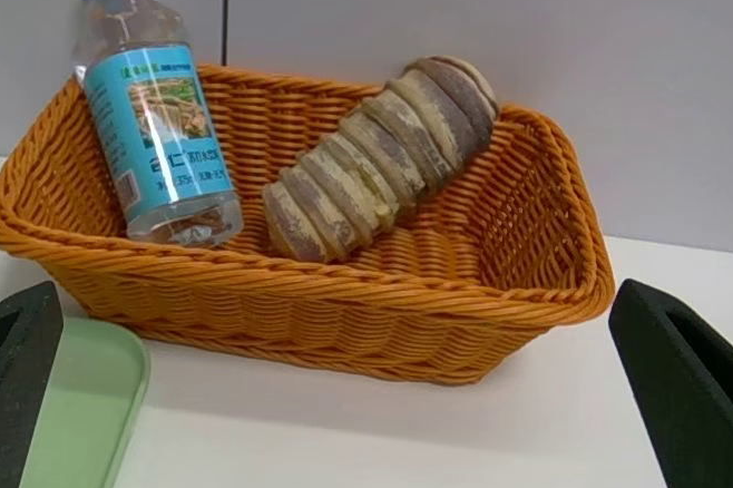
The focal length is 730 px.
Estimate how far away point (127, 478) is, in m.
0.338
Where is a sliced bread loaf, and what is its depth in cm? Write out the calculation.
Location: (382, 154)
Edges: (275, 246), (484, 77)
Apparent span = sqrt((484 - 275)^2 + (246 - 77)^2) = 269 px
Real span ≈ 14.9 cm
Depth = focal length * real span / apparent span = 730 * 14.9 / 269 = 40.4 cm
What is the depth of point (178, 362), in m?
0.395
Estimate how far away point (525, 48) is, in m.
0.425
